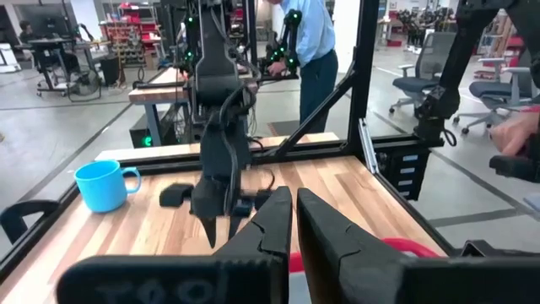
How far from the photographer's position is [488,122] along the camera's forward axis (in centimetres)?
297.0

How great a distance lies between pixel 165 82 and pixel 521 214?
8.264 feet

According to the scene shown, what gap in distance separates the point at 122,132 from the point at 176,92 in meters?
2.167

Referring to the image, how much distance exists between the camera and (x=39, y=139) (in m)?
3.285

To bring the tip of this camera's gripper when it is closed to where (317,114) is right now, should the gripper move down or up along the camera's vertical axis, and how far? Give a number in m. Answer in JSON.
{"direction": "up", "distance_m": 0.126}

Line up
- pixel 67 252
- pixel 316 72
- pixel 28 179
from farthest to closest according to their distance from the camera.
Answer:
pixel 28 179
pixel 316 72
pixel 67 252

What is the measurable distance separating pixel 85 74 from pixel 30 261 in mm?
5656

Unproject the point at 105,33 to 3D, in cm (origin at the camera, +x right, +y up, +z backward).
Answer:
(-296.2, 214.8, -480.7)

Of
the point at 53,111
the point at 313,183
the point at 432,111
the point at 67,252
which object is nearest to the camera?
the point at 67,252

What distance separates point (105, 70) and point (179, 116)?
3579mm

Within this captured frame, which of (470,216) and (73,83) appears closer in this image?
(470,216)

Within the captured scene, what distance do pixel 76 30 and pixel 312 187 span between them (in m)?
5.780

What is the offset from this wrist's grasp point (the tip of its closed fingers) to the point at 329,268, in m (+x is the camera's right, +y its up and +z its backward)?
(0.003, -0.007, 0.047)

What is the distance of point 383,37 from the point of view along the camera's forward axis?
483.7cm

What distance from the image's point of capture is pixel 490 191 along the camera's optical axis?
2014 millimetres

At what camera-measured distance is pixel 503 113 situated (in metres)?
2.910

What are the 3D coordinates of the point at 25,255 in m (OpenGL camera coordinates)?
(-0.438, -0.180, -0.482)

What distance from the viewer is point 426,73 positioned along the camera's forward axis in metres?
3.263

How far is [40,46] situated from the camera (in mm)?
4581

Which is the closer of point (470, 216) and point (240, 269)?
point (240, 269)

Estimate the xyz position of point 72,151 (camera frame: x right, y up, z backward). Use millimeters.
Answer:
(-2162, 30, -2944)

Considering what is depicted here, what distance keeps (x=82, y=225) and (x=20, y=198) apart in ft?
7.703

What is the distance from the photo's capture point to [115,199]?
0.587 meters

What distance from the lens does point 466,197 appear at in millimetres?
1964

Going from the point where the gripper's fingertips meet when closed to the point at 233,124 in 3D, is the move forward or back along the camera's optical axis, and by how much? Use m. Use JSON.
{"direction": "forward", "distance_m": 0.240}

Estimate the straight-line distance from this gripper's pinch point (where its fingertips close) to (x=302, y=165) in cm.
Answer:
64.1

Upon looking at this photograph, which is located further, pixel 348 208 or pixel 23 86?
pixel 23 86
